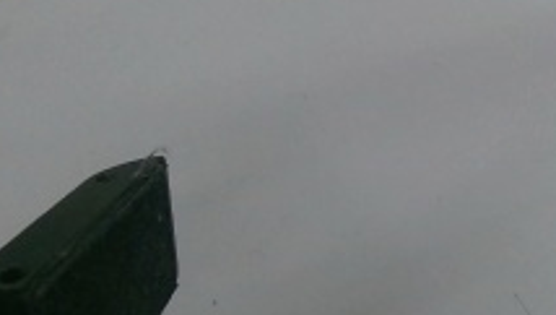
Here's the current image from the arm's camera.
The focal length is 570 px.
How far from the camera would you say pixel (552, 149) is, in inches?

6.4

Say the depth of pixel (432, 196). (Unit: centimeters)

15.9

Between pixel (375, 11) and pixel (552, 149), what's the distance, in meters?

0.081

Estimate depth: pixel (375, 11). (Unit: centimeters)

20.4

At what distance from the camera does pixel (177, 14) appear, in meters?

0.214

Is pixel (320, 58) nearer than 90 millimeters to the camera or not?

no

